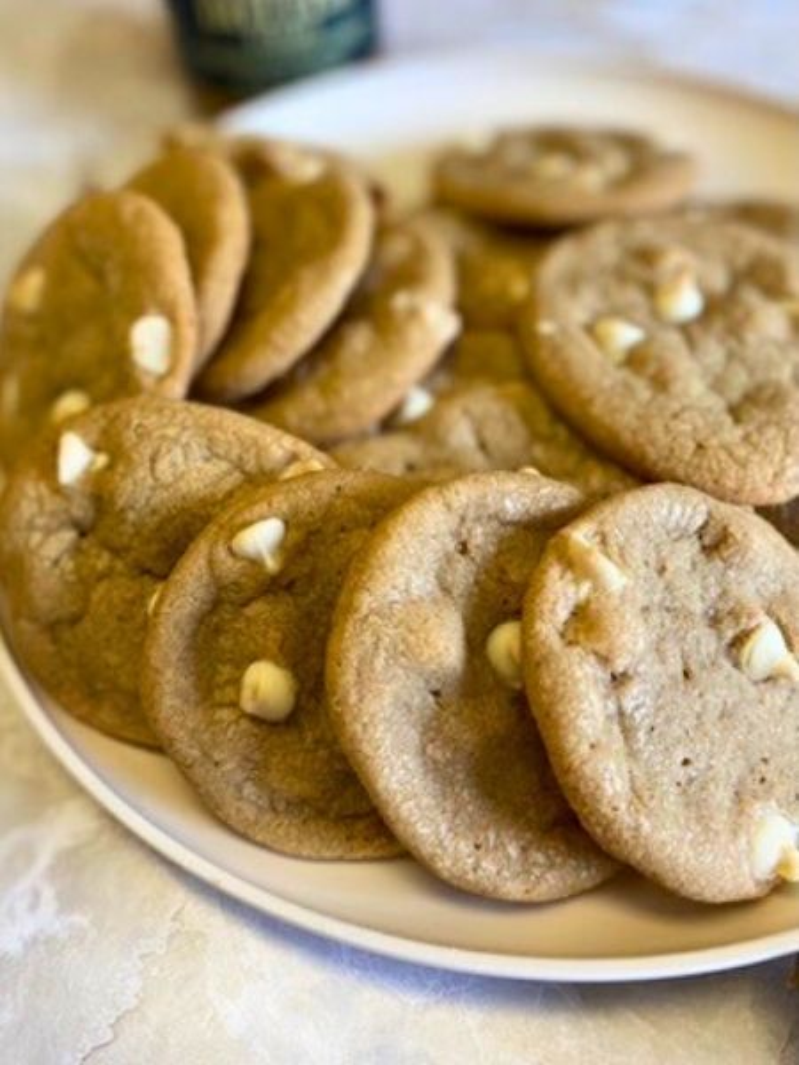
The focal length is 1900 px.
**Question:** Work out how far the white chocolate chip at (506, 652) is from the camera's viewpoint. A rough figure will do.
**Answer:** Approximately 322 mm.

**Question:** Who's farther from the camera here, point (228, 378) or the round cookie at (458, 687)?
**Answer:** Point (228, 378).

**Question:** Say how far the white chocolate chip at (506, 652) is from the round cookie at (458, 687). A rough figure will do.
**Answer:** Approximately 10 mm.

**Question:** I'm wondering how far point (533, 513) is from point (160, 409). A rough figure will do.
**Answer:** Approximately 75 mm.

**Question:** Please tell me the depth of point (533, 513) as seen from the camera. A rough figure will do.
**Answer:** Approximately 332 mm.

**Question:** How far is point (160, 409) from me, looking through this camera? A rough figure will do.
**Answer:** Approximately 355 mm.

**Question:** At what distance from the camera does point (309, 538) appear? A rough figure will do.
**Answer:** Approximately 335 mm.

